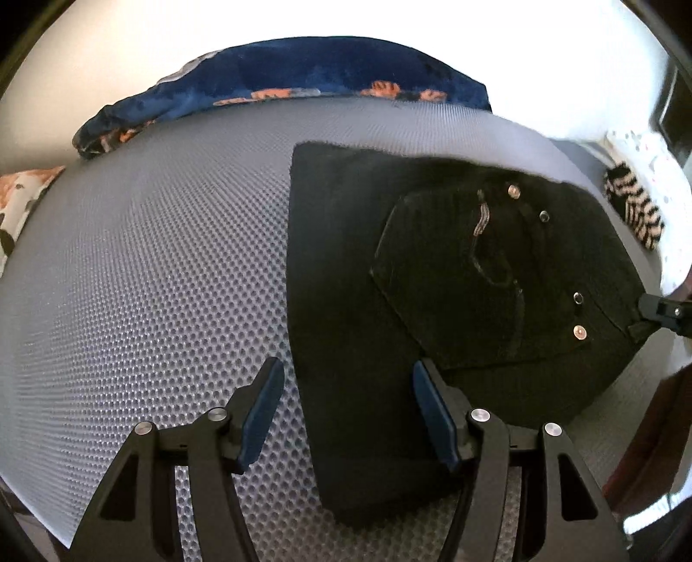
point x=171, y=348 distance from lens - 0.14m.
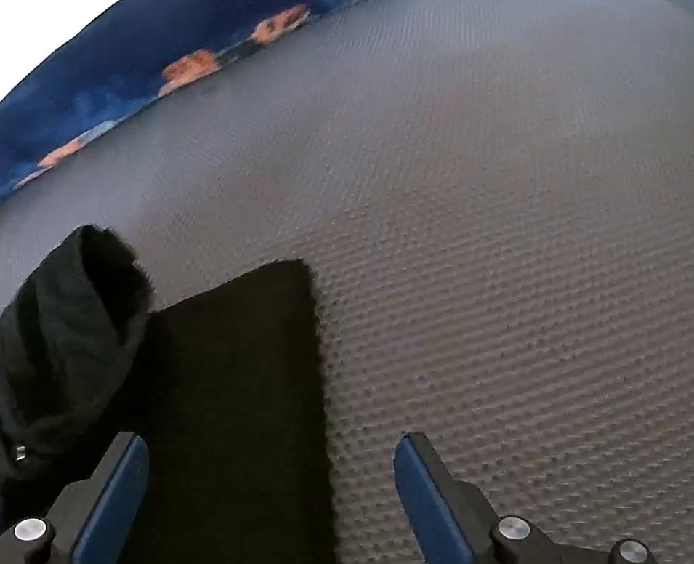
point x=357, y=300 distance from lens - 0.22m.
